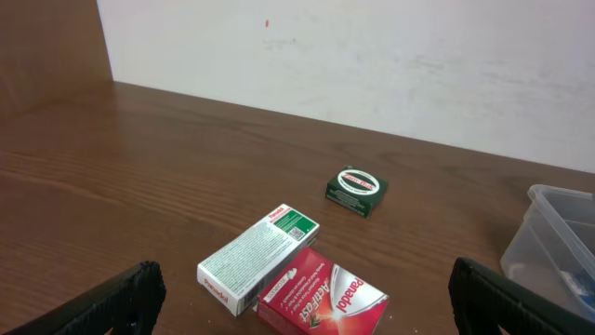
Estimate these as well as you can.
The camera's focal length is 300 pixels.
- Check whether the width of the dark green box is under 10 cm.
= Yes
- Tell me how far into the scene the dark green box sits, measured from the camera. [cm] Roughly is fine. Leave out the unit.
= 38
